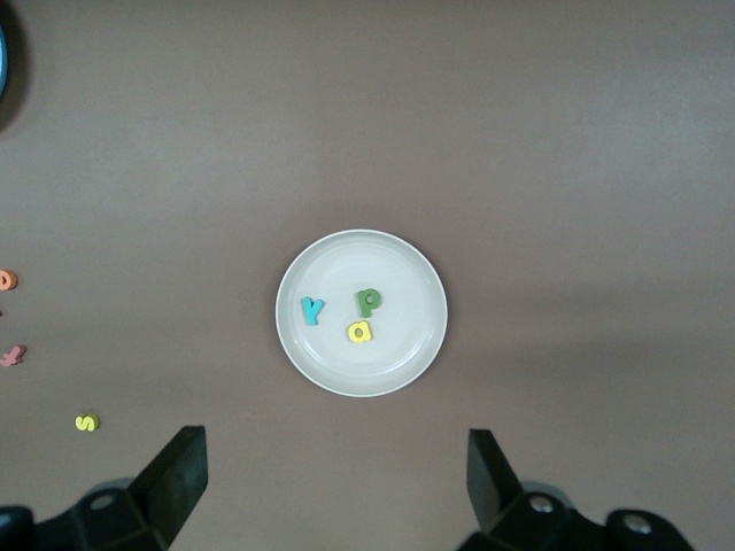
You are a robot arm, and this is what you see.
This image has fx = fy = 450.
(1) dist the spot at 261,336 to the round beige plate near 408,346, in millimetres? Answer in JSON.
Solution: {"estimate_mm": 180}
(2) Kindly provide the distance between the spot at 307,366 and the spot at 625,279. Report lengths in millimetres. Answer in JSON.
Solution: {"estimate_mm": 387}
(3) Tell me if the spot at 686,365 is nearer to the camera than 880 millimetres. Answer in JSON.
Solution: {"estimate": true}
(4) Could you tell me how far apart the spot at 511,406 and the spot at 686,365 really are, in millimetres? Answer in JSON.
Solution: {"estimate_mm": 212}
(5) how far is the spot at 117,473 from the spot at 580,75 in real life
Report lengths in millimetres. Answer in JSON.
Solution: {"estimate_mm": 749}
